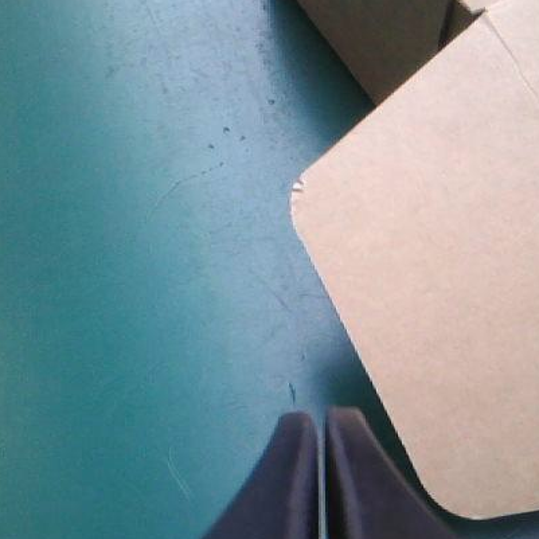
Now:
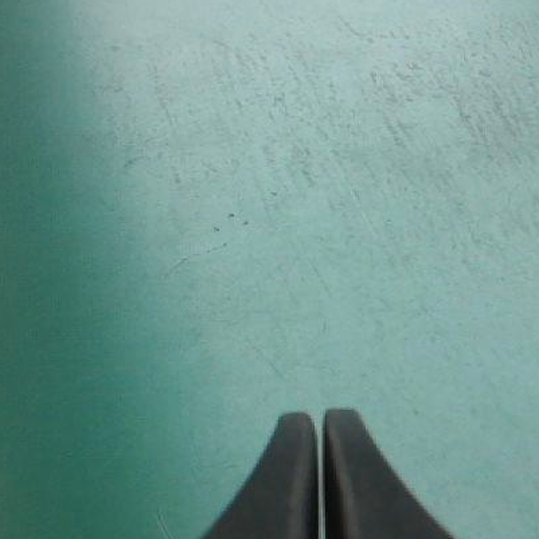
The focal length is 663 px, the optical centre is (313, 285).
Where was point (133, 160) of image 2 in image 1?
[115, 68]
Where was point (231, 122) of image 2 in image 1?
[221, 17]
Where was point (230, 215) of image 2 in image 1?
[225, 129]
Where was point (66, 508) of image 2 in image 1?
[76, 455]
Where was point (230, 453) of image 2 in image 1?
[239, 393]
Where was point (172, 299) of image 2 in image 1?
[169, 227]
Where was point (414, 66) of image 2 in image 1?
out of view
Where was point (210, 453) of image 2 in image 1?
[218, 394]
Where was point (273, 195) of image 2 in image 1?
[271, 103]
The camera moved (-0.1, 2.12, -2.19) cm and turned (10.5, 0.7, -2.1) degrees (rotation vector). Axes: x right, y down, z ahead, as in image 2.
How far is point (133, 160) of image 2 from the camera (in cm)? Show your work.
In image 1: (115, 68)
Lens distortion: small
Without the rotation = (115, 68) rotated by (-10.5, -0.7, 2.1) degrees = (120, 189)
Parallax in y = 189 − 160 = 29 px
Pixels from centre = 189 − 285 = -96 px
Depth = (focal length × move down − pixels from centre × move ahead) ÷ parallax = (663 × 2.12 − (-96) × (-2.19)) ÷ 29 = (1405.56 − 210.24) ÷ 29 = 1195.32 ÷ 29 = 41.2 cm
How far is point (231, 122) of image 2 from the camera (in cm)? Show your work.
In image 1: (221, 17)
Lens distortion: small
Without the rotation = (221, 17) rotated by (-10.5, -0.7, 2.1) degrees = (225, 147)
Parallax in y = 147 − 122 = 25 px
Pixels from centre = 147 − 285 = -138 px
Depth = (focal length × move down − pixels from centre × move ahead) ÷ parallax = (663 × 2.12 − (-138) × (-2.19)) ÷ 25 = (1405.56 − 302.22) ÷ 25 = 1103.34 ÷ 25 = 44.1 cm
